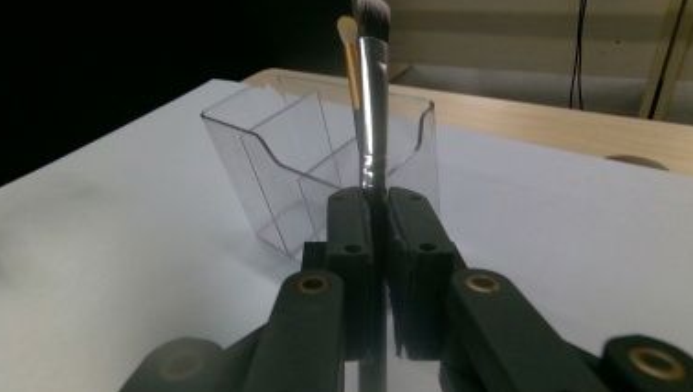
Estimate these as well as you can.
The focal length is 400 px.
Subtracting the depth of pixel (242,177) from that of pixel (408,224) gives -16 centimeters.
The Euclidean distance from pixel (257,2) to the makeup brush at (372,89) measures 141 centimeters.
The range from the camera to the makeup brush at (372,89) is 10 centimeters.
